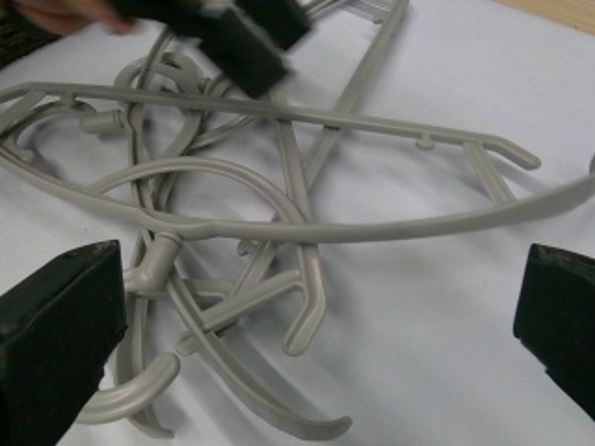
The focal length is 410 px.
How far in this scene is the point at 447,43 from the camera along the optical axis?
32.7cm

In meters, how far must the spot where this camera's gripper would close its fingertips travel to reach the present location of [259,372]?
0.103

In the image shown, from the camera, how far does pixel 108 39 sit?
0.345 meters

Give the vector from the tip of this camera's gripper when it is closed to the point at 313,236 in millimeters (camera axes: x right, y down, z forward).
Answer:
(4, 0, 82)

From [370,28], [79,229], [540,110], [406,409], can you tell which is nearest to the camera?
[406,409]

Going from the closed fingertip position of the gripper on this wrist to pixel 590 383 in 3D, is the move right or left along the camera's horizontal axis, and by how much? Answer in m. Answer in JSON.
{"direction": "right", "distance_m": 0.049}

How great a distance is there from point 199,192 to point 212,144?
0.136 ft

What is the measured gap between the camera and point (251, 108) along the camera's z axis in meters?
0.268

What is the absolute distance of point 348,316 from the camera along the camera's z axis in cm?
20.5

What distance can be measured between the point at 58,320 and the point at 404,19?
365 millimetres

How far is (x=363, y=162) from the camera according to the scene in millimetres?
260

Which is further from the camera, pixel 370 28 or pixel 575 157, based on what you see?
pixel 370 28

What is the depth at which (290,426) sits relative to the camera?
162mm

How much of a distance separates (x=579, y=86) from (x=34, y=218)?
379 millimetres

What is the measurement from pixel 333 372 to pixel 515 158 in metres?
0.168

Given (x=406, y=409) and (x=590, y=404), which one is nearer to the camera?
(x=590, y=404)

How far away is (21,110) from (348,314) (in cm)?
27.3

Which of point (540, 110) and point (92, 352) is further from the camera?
point (540, 110)

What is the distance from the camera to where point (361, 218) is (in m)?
0.237

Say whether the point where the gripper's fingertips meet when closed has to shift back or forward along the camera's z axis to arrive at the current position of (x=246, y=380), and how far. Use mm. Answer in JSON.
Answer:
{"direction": "forward", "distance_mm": 65}

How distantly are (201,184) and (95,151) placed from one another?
85 millimetres

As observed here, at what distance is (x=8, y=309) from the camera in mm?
60

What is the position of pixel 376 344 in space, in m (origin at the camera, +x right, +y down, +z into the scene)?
(0.038, 0.059, 0.197)

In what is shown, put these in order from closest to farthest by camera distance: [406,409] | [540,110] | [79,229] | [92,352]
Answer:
[92,352] < [406,409] < [79,229] < [540,110]

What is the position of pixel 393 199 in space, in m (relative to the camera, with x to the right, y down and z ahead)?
(0.057, -0.014, 0.244)

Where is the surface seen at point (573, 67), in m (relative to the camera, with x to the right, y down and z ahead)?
(0.203, -0.115, 0.306)

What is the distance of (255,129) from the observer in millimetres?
279
